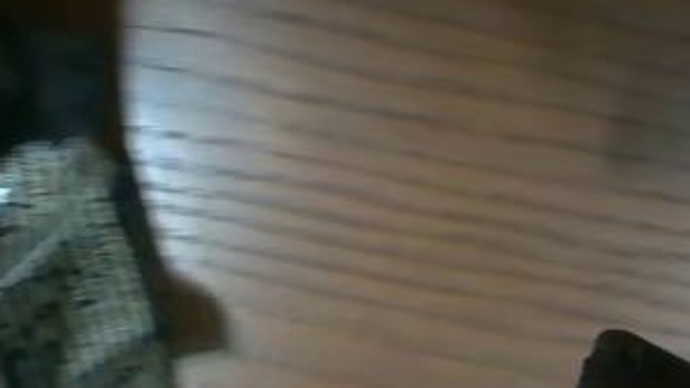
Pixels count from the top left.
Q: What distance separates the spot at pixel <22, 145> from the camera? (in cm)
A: 9.1 cm
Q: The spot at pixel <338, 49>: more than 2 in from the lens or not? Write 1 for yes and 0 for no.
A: 1
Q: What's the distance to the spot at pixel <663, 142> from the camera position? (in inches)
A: 5.0 in
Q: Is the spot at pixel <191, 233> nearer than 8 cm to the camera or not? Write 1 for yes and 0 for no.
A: 0
